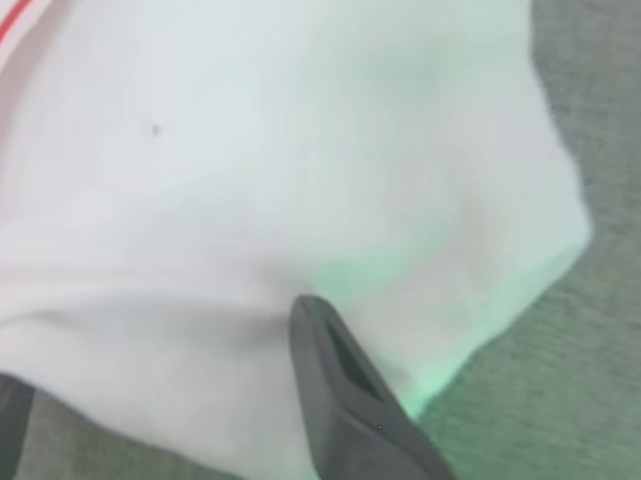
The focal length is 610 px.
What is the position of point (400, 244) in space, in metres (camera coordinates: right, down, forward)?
(0.016, 0.001, 0.135)

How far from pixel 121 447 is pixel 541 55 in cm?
12.9

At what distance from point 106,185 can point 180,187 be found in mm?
16

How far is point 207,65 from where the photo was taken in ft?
0.42

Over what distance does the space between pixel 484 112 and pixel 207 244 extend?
0.222 ft

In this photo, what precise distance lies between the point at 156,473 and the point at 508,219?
0.307 feet

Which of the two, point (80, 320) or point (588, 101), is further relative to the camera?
point (588, 101)

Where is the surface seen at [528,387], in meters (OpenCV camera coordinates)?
(0.043, 0.032, 0.148)

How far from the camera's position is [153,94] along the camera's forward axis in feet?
0.41

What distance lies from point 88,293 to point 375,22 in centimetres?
8.5

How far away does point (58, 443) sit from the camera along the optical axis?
0.13m

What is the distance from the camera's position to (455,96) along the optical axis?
143 millimetres

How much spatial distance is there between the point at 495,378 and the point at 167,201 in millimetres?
81

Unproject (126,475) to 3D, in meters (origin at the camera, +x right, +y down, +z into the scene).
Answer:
(-0.042, 0.053, 0.132)

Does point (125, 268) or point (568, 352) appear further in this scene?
point (568, 352)

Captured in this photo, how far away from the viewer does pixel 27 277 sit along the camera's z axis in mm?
112

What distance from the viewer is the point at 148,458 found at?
5.22 inches

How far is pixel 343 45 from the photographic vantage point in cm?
13.6

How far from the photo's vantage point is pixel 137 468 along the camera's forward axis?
0.13m

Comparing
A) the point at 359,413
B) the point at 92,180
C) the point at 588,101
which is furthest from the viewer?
the point at 588,101

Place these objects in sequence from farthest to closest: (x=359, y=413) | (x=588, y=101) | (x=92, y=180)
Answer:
(x=588, y=101) > (x=92, y=180) > (x=359, y=413)

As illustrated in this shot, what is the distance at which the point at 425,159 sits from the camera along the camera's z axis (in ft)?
0.45

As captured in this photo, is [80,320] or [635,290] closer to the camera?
[80,320]
